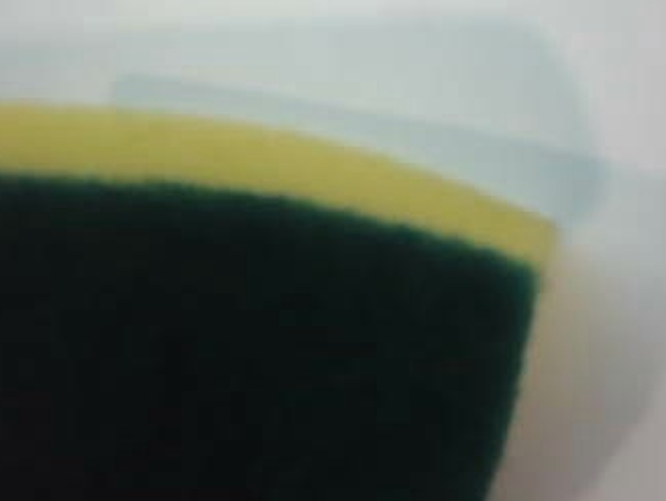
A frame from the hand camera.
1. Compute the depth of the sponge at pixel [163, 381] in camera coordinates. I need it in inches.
4.4 inches
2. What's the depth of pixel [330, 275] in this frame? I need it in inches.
4.2 inches
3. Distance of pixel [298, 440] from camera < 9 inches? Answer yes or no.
Yes
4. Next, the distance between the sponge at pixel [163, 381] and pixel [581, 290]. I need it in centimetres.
5.0 centimetres
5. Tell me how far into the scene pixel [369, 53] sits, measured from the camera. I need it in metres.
0.105 metres
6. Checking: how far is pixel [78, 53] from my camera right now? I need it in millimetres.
120 millimetres
